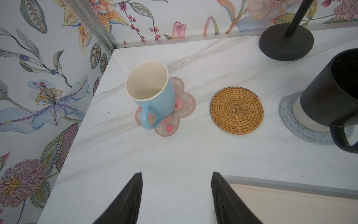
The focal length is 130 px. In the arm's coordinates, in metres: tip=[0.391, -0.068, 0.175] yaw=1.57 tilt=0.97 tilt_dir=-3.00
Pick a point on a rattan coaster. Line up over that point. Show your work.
Rattan coaster: pixel (236, 110)
Spot straight below the gripper: (193, 180)
Gap right in the image ≈ 0.103 m
Gap up in the image ≈ 0.124 m
Image right, in the arm's axes = (cos(yaw), sin(yaw)) = (cos(1.57), sin(1.57)) = (0.001, 1.000)
Image up, in the arm's axes = (-sin(yaw), cos(yaw)) = (-1.000, 0.001)
Move = gap right · image right + gap up · image up = 0.103 · (0.001, 1.000) + 0.124 · (-1.000, 0.001) = (-0.124, 0.103) m
Goal = tip + move = (0.391, -0.068) + (-0.124, 0.103) = (0.267, 0.035) m
Length of the move = √((-0.124)² + 0.103²) = 0.161 m
Lined up before moving (within 0.02 m)? 0.161 ≥ 0.02, so no
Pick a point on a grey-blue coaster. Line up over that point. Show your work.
Grey-blue coaster: pixel (296, 124)
Spot straight below the gripper: (193, 180)
Gap right in the image ≈ 0.202 m
Gap up in the image ≈ 0.086 m
Image right, in the arm's axes = (cos(yaw), sin(yaw)) = (cos(1.57), sin(1.57)) = (0.001, 1.000)
Image up, in the arm's axes = (-sin(yaw), cos(yaw)) = (-1.000, 0.001)
Move = gap right · image right + gap up · image up = 0.202 · (0.001, 1.000) + 0.086 · (-1.000, 0.001) = (-0.086, 0.202) m
Goal = tip + move = (0.391, -0.068) + (-0.086, 0.202) = (0.305, 0.134) m
Length of the move = √((-0.086)² + 0.202²) = 0.220 m
Lined up before moving (within 0.02 m)? 0.220 ≥ 0.02, so no
